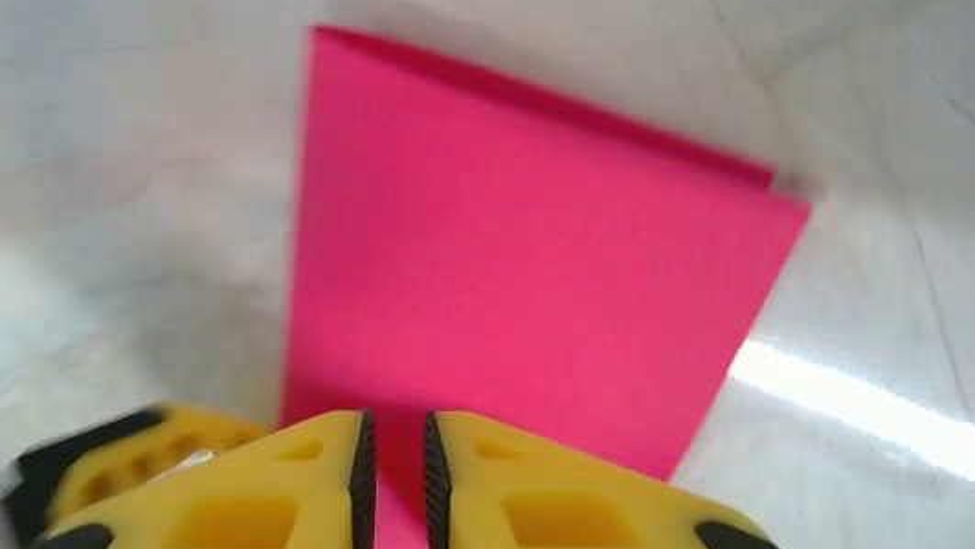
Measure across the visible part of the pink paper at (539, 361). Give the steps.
True size ≈ 9.8 cm
Opposite edges: (295, 277), (701, 418)
Size in the image = √((701 − 295)² + (418 − 277)²) = 430 px
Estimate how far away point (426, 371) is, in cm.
16.8
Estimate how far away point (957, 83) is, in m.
0.10
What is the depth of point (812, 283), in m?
0.12
